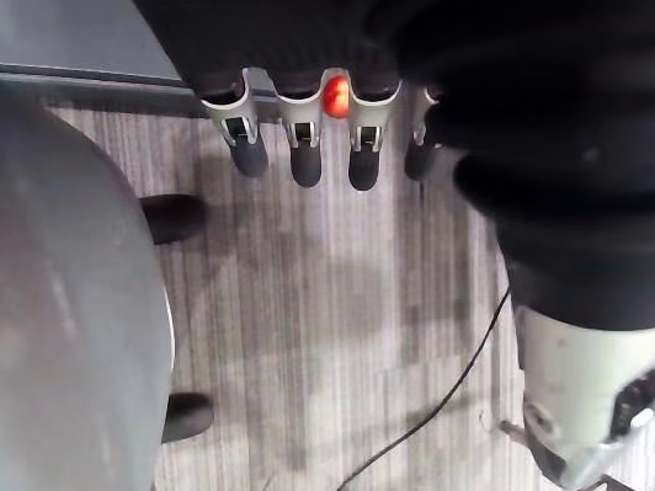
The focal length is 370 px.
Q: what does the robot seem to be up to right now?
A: it seems to be holding its hand open above the floor, but the exact task isn't clear.
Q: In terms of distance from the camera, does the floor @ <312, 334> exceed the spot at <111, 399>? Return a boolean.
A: true
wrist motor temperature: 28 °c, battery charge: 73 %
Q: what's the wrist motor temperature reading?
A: 28 °c
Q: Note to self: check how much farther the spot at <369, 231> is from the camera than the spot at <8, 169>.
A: 531 millimeters
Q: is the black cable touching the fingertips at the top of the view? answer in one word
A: no
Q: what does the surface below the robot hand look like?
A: a greyish, streaky striped floor
